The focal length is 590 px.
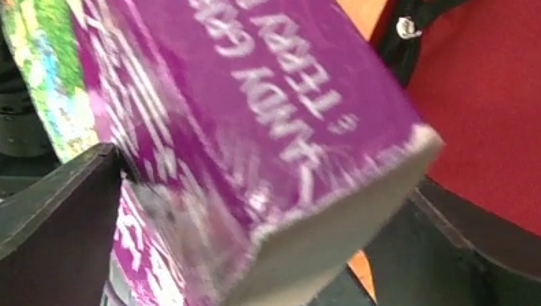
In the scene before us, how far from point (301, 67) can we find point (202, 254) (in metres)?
0.04

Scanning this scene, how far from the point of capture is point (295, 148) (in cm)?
6.9

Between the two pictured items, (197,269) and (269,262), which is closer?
(269,262)

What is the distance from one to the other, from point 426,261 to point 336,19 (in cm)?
4.5

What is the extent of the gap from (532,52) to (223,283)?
23.6 centimetres

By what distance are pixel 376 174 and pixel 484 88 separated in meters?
0.25

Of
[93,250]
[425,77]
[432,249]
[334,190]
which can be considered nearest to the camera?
[334,190]

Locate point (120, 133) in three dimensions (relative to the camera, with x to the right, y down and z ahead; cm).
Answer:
(-3.1, -0.4, 11.8)

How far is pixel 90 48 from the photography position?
11.3 centimetres

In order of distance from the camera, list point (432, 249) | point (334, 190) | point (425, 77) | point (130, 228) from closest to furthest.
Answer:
1. point (334, 190)
2. point (432, 249)
3. point (130, 228)
4. point (425, 77)

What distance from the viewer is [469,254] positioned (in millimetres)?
84

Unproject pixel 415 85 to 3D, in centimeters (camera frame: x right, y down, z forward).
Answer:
(8.6, -4.1, 35.0)

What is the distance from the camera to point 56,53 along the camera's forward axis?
5.79 inches

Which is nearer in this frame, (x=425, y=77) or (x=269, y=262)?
(x=269, y=262)

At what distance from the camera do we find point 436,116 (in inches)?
13.02

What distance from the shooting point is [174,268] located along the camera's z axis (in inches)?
4.57

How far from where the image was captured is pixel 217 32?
7.4cm

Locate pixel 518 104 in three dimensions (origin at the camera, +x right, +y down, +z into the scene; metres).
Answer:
(0.115, -0.023, 0.278)

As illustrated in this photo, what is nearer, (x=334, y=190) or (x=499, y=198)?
(x=334, y=190)

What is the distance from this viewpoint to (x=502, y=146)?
285 mm

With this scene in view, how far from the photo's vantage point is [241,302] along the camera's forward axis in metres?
0.09

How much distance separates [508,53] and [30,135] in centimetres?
25.3

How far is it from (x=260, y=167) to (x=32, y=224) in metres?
0.04
